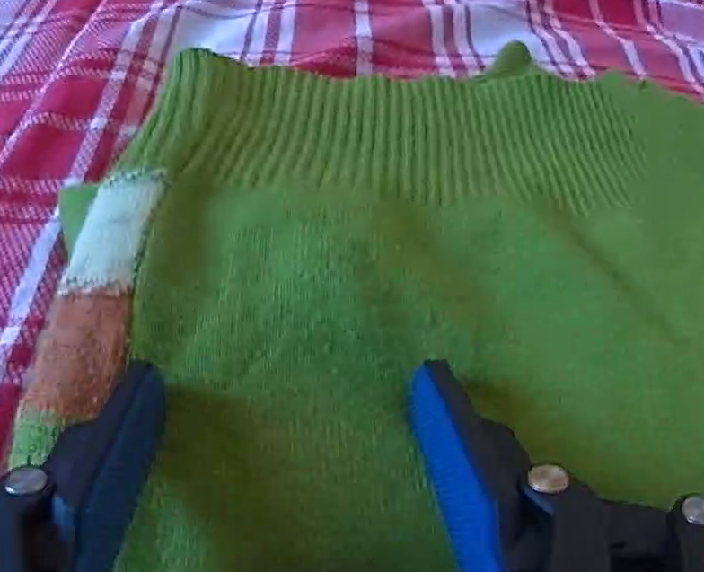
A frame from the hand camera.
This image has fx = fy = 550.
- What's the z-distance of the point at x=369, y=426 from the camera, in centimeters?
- 11.7 cm
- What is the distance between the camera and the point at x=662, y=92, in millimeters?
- 228 mm
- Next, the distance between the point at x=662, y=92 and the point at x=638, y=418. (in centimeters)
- 18.8 cm
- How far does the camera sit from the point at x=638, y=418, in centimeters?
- 11.6 cm
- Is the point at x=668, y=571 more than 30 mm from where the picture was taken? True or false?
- true
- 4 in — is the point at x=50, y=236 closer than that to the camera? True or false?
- false
